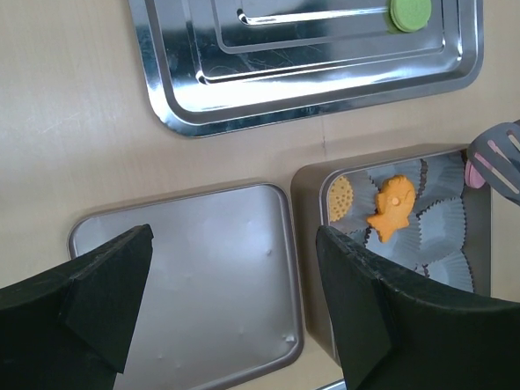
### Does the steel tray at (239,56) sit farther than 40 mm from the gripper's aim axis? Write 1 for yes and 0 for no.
0

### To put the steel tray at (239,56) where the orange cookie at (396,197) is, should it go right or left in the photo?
right

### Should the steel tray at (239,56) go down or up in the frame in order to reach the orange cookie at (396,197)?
down

